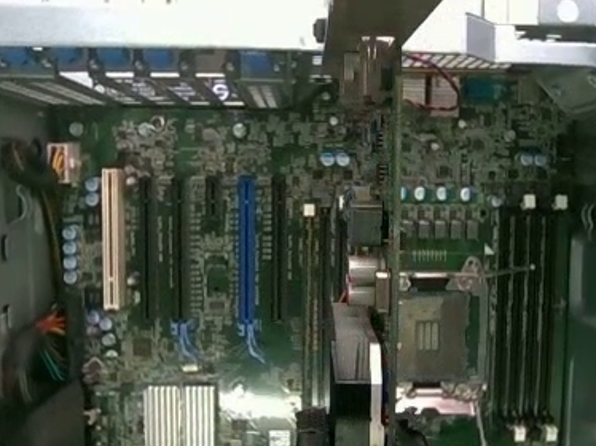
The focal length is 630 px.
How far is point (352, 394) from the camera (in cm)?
12.9
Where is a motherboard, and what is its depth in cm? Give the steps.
Position in the image: (212, 220)
Endpoints: (72, 296), (554, 281)
Size in pixels = sqrt((554 - 72)^2 + (296 - 281)^2) = 482 px
Actual size: about 30.5 cm
Distance from the camera = focal length * actual size / size in pixels = 630 * 30.5 / 482 = 39.9 cm
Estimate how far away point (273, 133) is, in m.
0.392
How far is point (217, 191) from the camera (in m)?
0.391
